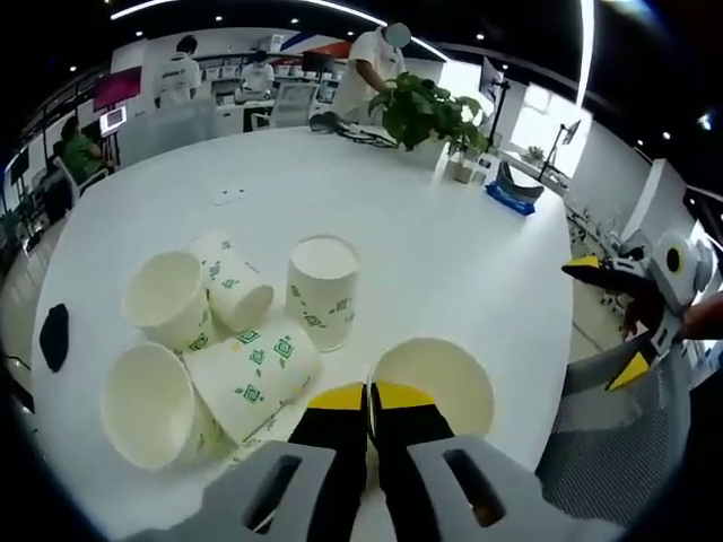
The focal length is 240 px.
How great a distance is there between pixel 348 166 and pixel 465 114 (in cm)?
40.3

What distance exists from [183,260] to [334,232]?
0.764ft

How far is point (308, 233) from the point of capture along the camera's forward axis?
33.8 cm

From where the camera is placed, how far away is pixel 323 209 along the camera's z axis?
0.395 meters

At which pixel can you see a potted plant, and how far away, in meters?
(424, 106), 0.540 meters

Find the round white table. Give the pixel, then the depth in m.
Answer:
(451, 248), 0.380 m

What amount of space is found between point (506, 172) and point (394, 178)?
40.8 centimetres

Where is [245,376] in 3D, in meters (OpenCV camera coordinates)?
(-0.071, 0.062, 0.117)

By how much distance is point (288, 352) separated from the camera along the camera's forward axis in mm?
144

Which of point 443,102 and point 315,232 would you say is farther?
point 443,102

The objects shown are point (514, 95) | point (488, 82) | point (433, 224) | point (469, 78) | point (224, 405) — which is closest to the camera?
point (224, 405)

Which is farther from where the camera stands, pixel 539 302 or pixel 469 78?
pixel 469 78

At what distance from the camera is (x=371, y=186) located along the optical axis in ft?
1.665

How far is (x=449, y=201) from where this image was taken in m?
0.538

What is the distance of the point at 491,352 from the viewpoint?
236 millimetres

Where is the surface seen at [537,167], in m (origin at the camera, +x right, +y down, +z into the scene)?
(2.530, -1.524, 2.638)

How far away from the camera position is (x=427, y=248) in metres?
0.364

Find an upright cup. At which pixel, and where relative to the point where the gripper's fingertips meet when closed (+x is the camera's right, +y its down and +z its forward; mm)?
[434,384], offset (44, 19, 5)

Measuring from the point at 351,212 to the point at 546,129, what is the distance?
527.4cm

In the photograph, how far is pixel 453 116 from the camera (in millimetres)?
563
